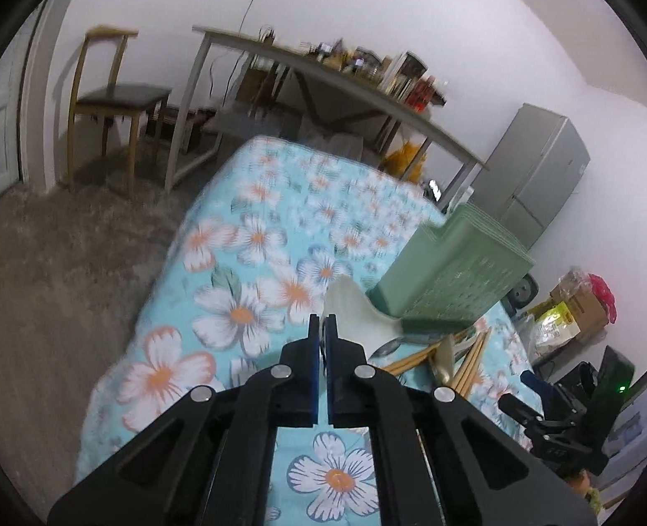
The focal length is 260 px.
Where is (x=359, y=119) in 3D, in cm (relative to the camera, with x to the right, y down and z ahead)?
(25.1, -98.5, 154.6)

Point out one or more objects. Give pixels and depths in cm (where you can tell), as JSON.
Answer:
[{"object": "grey cabinet", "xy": [537, 174]}, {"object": "long grey desk", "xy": [342, 76], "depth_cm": 65.7}, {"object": "white rice paddle", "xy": [347, 304], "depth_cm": 15.7}, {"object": "wooden chair", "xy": [113, 99]}, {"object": "floral tablecloth", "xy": [238, 311], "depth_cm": 18.2}]

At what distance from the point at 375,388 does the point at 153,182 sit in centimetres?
127.5

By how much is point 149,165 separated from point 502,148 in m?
2.721

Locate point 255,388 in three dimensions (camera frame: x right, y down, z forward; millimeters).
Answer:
(-21, 38, 69)

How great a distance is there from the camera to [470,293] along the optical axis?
0.251 metres

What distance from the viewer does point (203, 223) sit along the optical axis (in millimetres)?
239

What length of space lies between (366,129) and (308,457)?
6.357ft

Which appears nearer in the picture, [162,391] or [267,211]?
[162,391]

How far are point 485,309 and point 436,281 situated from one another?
151 mm

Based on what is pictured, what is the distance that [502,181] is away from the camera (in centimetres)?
169.3

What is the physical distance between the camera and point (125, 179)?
2.862ft

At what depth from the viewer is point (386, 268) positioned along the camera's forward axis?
332mm

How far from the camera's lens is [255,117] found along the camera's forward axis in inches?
37.01

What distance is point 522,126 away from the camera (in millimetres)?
1513

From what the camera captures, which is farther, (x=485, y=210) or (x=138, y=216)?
(x=485, y=210)

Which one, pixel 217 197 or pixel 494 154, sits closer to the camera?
pixel 217 197

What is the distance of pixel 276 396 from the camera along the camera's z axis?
71 mm
